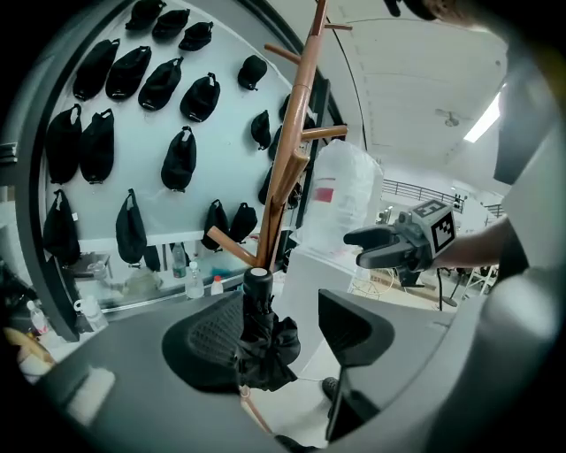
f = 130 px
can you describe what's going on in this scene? it's a wide fisheye view of a bright indoor room, with a brown wooden stand with pegs in the middle and dark gripper jaws near the bottom. lots of black bag-like items hang on a pale panel to the left, and some bottles sit below them. on the right, an arm reaches in with a grey device that has black and white square markers on it.
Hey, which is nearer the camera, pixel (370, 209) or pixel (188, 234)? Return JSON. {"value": "pixel (188, 234)"}
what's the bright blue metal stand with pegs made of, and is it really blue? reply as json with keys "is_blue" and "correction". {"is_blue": false, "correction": "the stand with pegs is brown and looks wooden, not blue metal"}
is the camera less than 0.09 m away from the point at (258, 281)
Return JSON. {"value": false}
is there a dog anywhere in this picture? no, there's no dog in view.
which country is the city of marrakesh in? morocco
